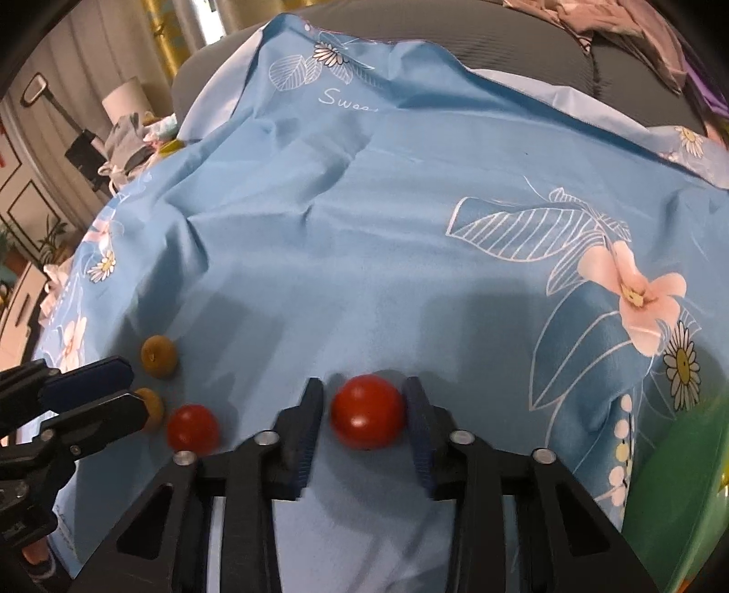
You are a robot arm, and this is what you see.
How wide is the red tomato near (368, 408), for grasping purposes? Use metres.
0.029 metres
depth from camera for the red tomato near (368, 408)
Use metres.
0.101 metres
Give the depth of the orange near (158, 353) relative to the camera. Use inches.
5.3 inches
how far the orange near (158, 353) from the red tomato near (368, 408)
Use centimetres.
13.0 centimetres
